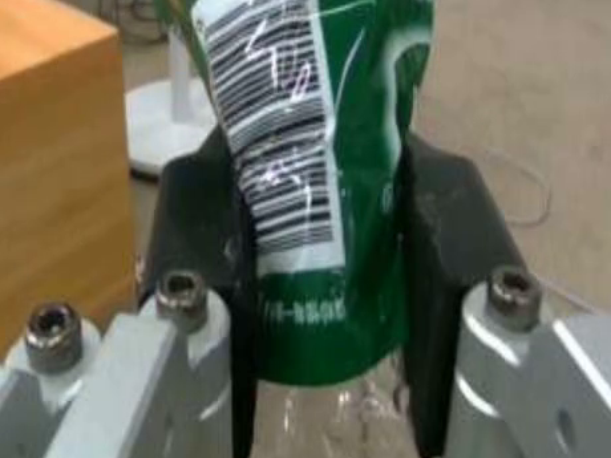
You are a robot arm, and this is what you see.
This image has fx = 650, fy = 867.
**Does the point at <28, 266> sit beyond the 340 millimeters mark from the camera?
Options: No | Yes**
Yes

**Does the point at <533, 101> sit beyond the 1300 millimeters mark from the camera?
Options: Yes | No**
Yes

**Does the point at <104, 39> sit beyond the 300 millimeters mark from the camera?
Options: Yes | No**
Yes

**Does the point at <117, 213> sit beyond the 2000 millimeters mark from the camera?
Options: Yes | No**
No

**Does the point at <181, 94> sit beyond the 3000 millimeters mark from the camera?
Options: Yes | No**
No

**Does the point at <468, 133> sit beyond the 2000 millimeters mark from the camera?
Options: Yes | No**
No

